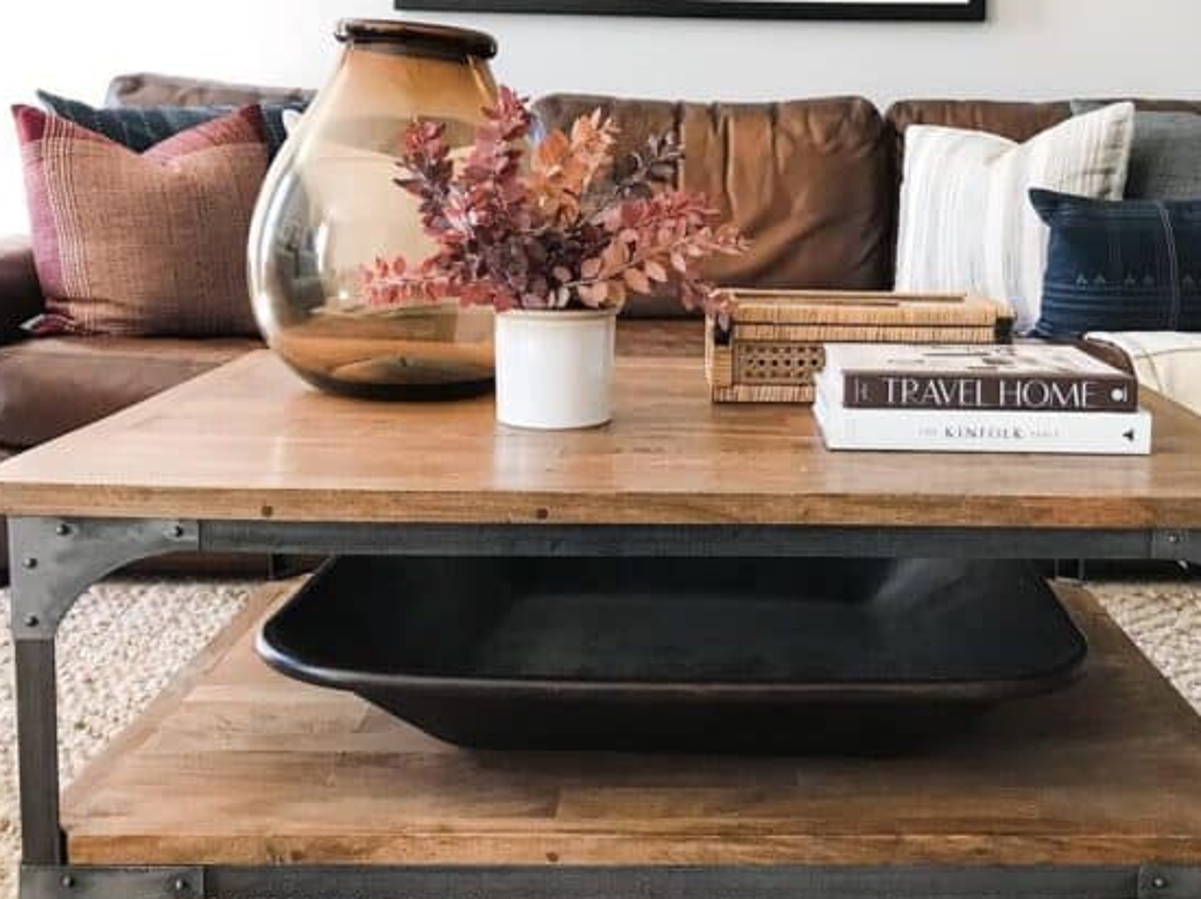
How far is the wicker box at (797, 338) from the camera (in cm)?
112.4
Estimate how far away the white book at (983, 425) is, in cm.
93.3
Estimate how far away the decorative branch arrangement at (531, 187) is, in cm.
95.7
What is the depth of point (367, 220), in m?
1.122
